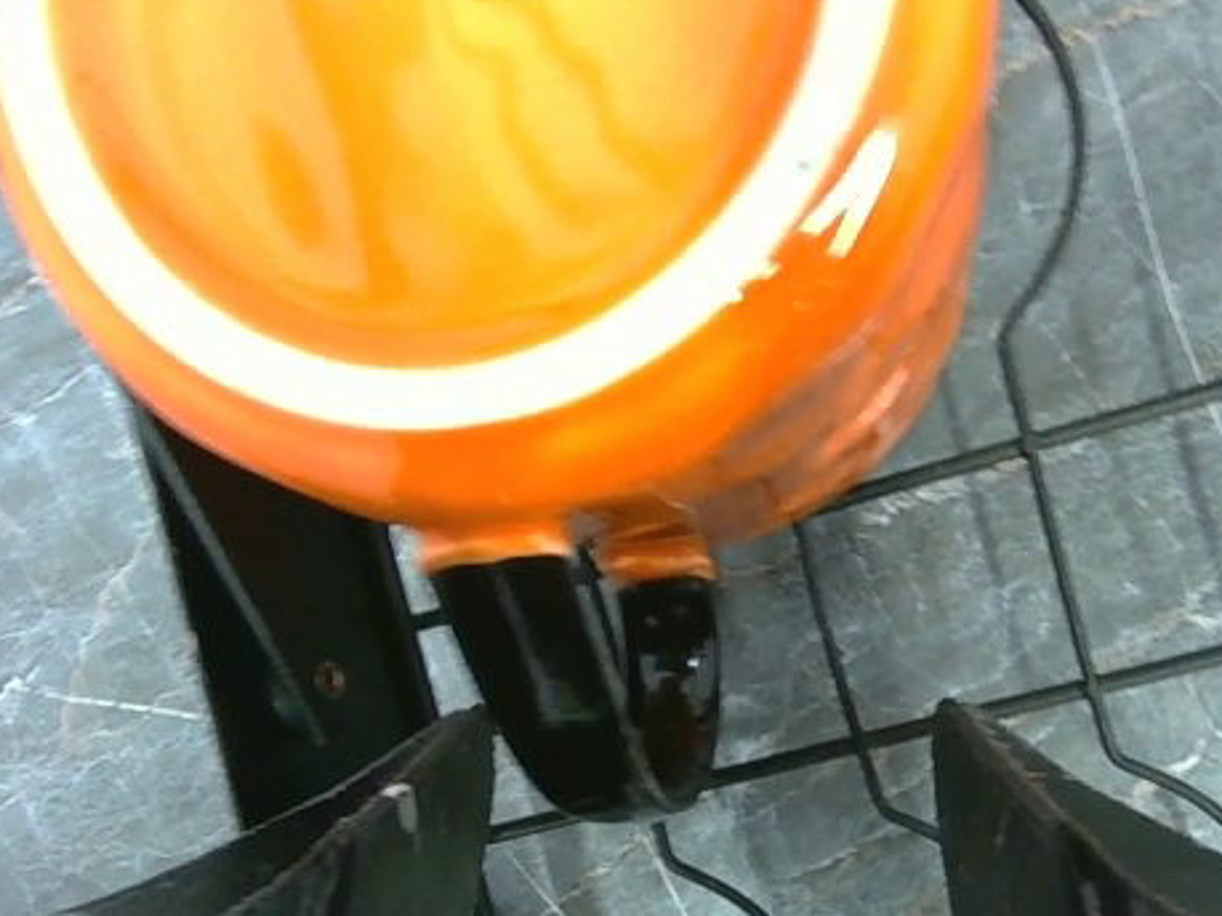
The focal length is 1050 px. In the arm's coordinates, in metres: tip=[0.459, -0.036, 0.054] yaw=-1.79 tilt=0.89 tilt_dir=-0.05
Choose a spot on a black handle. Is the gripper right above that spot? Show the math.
Black handle: at (589, 680)
Where the gripper would land: (711, 733)
Offset right in the image ≈ 0.001 m
Offset up in the image ≈ 0.011 m
Image right, in the arm's axes = (cos(yaw), sin(yaw)) = (cos(-1.79), sin(-1.79)) = (-0.217, -0.976)
Image up, in the arm's axes = (-sin(yaw), cos(yaw)) = (0.976, -0.217)
Move = offset right * image right + offset up * image up = 0.001 * (-0.217, -0.976) + 0.011 * (0.976, -0.217) = (0.011, -0.003) m
Target = tip + move = (0.459, -0.036) + (0.011, -0.003) = (0.470, -0.039) m
Length of the move = sqrt(0.011^2 + (-0.003)^2) = 0.011 m
Lined up (within 0.02 m)? 0.011 < 0.02, so yes
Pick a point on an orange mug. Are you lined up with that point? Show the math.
Orange mug: at (469, 201)
Where the gripper would land: (711, 733)
Offset right in the image ≈ -0.002 m
Offset up in the image ≈ 0.049 m
Image right, in the arm's axes = (cos(yaw), sin(yaw)) = (cos(-1.79), sin(-1.79)) = (-0.217, -0.976)
Image up, in the arm's axes = (-sin(yaw), cos(yaw)) = (0.976, -0.217)
Move = offset right * image right + offset up * image up = -0.002 * (-0.217, -0.976) + 0.049 * (0.976, -0.217) = (0.048, -0.009) m
Target = tip + move = (0.459, -0.036) + (0.048, -0.009) = (0.507, -0.045) m
Length of the move = sqrt(0.048^2 + (-0.009)^2) = 0.049 m
Lined up (within 0.02 m)? 0.049 >= 0.02, so no
